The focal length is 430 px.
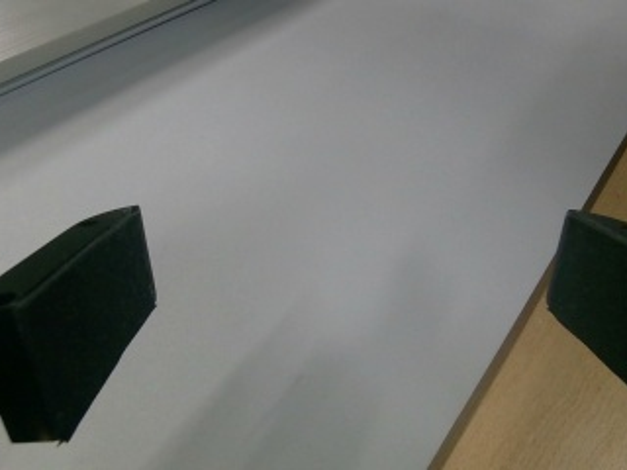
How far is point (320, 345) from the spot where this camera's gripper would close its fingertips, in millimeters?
48

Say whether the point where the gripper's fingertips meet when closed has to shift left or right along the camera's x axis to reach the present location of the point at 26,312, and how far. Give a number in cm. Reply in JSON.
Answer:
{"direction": "left", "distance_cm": 5.4}

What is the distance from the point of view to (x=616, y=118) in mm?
225

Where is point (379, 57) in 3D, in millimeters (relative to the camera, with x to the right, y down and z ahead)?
(39, -104, 248)

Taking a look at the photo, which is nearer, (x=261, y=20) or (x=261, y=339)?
(x=261, y=339)

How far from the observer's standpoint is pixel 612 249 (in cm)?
7.3

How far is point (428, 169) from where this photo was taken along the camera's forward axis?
19.6cm

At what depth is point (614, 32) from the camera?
27.8 centimetres

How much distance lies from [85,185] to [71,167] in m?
0.014

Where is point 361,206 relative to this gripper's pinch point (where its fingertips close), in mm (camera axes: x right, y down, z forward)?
(8, -14, 69)

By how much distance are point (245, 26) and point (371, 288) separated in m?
0.193

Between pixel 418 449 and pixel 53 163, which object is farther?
pixel 53 163

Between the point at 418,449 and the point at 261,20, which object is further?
the point at 261,20

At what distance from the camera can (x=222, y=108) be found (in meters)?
0.215

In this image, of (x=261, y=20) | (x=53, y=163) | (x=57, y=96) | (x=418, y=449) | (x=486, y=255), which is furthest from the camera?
(x=261, y=20)

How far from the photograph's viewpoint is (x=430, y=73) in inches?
9.50

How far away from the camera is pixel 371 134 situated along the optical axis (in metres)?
0.208

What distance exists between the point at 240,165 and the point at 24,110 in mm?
113

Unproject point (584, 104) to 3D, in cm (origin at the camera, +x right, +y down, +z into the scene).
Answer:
(15.0, -7.2, 23.0)

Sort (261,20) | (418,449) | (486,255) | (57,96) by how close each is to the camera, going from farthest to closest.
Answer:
(261,20) > (57,96) > (486,255) > (418,449)

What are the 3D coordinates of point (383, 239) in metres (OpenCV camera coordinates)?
(0.028, 0.002, 0.170)

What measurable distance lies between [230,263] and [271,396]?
0.052m

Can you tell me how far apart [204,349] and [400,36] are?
22.3cm

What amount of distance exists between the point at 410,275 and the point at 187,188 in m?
0.100

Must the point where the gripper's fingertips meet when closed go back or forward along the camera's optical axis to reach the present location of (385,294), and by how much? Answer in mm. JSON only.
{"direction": "forward", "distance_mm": 44}

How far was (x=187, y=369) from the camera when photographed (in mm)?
137

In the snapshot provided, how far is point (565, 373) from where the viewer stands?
156 mm
